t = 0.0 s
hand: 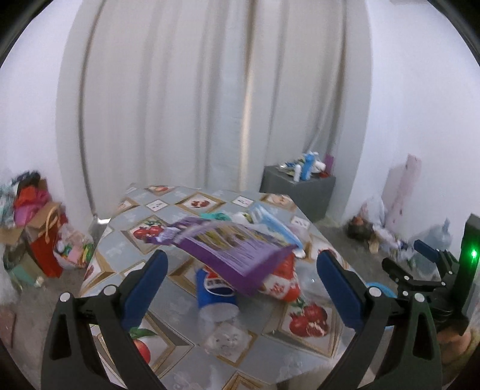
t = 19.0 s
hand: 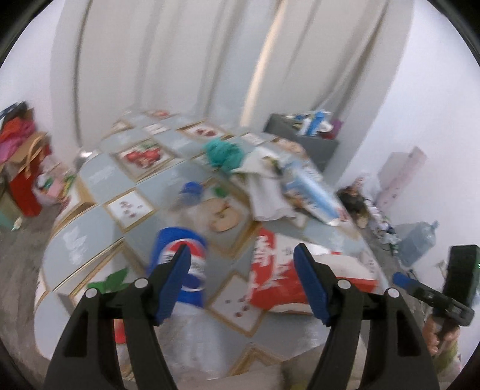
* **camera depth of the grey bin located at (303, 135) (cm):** 103.5
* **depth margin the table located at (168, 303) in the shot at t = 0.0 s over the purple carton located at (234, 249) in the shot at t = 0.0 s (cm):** 8.2
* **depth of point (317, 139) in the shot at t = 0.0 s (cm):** 148.2
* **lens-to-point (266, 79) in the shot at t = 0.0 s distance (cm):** 98.9
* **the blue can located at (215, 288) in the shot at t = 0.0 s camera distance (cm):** 25.0
